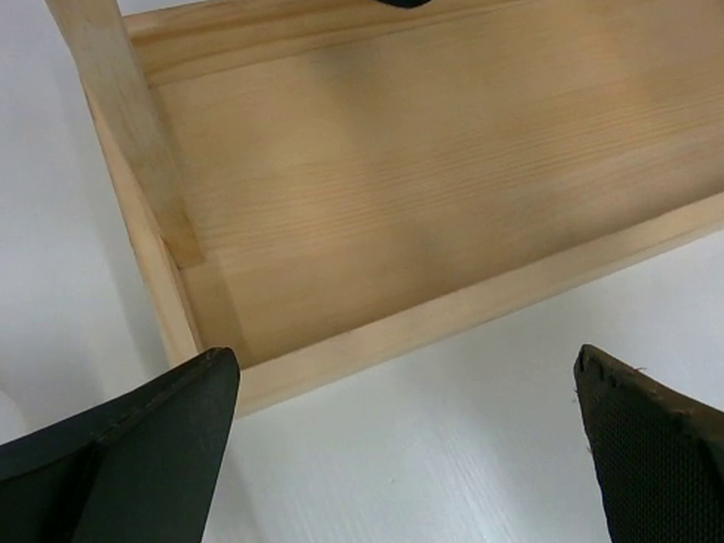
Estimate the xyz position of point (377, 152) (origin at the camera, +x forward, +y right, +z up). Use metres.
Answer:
(0.389, 0.011, 0.079)

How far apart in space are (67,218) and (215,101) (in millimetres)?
117

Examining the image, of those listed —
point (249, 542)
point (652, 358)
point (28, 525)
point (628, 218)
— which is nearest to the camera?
point (28, 525)

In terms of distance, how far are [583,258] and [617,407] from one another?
0.23 m

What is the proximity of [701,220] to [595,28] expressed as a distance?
190 millimetres

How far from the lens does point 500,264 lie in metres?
0.37

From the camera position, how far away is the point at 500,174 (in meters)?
0.40

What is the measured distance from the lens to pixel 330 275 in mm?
357

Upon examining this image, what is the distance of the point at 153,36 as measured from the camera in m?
0.35

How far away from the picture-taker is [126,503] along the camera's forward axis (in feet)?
0.31

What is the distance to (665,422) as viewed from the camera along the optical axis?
0.09 m

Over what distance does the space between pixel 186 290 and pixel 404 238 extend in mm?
136

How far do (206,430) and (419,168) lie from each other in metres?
0.29

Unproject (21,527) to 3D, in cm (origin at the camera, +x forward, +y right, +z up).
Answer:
(7.1, -4.1, -3.1)

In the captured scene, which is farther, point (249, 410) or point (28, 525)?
point (249, 410)

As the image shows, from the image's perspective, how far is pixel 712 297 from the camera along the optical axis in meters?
0.39

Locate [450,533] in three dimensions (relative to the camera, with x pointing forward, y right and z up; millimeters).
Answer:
(317, 49, -147)

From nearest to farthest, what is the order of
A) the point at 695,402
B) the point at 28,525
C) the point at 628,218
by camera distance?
1. the point at 28,525
2. the point at 695,402
3. the point at 628,218

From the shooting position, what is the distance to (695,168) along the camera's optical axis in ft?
1.36

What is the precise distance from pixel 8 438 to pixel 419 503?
0.20 metres

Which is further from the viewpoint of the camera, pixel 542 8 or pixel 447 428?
pixel 542 8

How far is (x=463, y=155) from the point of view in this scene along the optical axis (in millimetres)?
396
